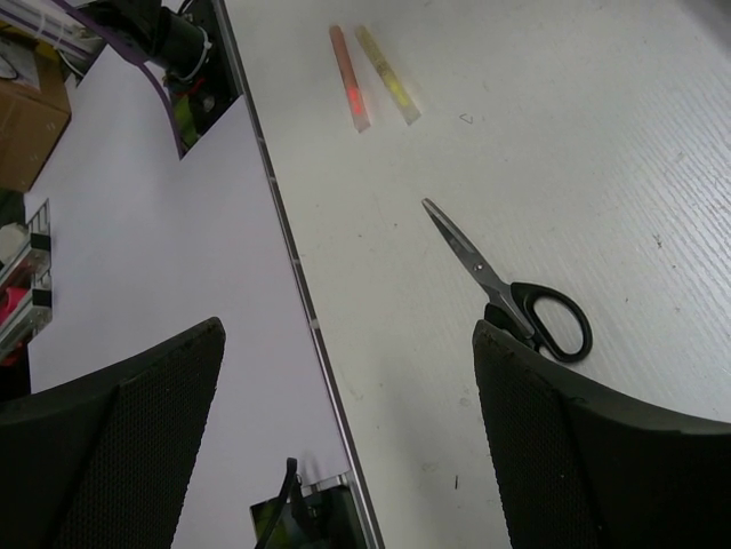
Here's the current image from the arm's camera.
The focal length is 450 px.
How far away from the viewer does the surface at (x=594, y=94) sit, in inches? 11.1 inches, roughly.
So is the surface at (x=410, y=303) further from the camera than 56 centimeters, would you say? no
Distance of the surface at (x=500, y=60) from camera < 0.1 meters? no
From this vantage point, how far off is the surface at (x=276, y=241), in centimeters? The depth is 43.1 centimeters.
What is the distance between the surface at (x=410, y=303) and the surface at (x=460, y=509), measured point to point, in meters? Somewhere around 0.144 meters.
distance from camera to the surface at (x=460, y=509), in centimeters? Close to 29.4 centimeters.
